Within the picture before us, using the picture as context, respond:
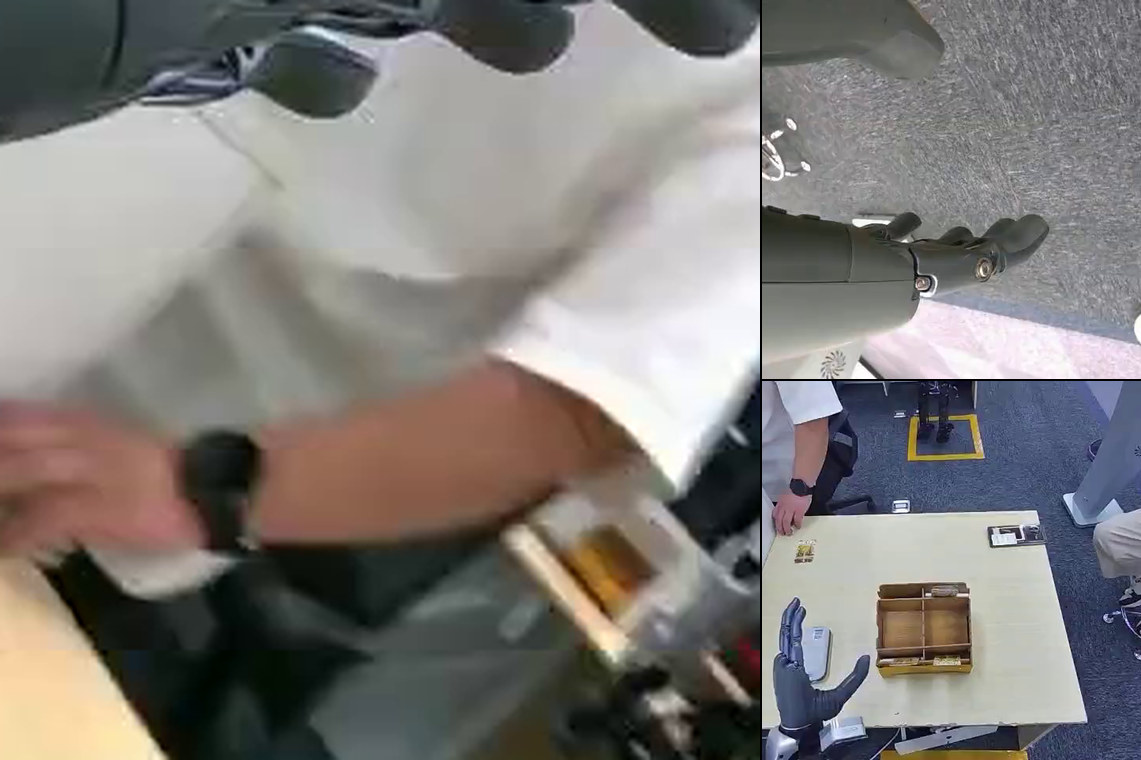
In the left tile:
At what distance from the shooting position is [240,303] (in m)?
0.77

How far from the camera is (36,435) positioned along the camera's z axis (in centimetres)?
69.2

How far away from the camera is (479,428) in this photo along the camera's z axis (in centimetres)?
69.8

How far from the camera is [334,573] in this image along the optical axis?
1.36 m
